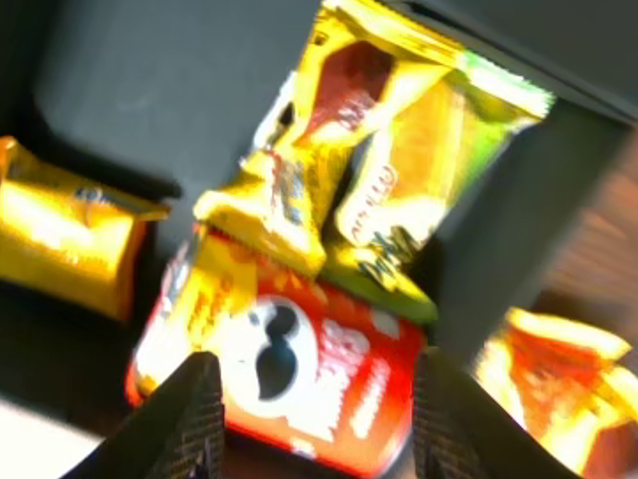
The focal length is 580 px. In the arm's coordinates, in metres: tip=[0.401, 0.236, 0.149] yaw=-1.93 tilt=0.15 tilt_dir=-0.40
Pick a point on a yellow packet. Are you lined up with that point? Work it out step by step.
Yellow packet: at (57, 228)
Going straight down, the gripper lands at: (309, 182)
Gap right in the picture ≈ -0.101 m
Gap up in the picture ≈ -0.022 m
Picture right, in the arm's axes = (cos(yaw), sin(yaw)) = (cos(-1.93), sin(-1.93)) = (-0.352, -0.936)
Picture up, in the arm's axes = (-sin(yaw), cos(yaw)) = (0.936, -0.352)
Move = gap right · picture right + gap up · picture up = -0.101 · (-0.352, -0.936) + (-0.022) · (0.936, -0.352) = (0.015, 0.102) m
Goal = tip + move = (0.401, 0.236) + (0.015, 0.102) = (0.416, 0.338) m
Length of the move = √(0.015² + 0.102²) = 0.103 m
Lined up (within 0.02 m)? 0.103 ≥ 0.02, so no
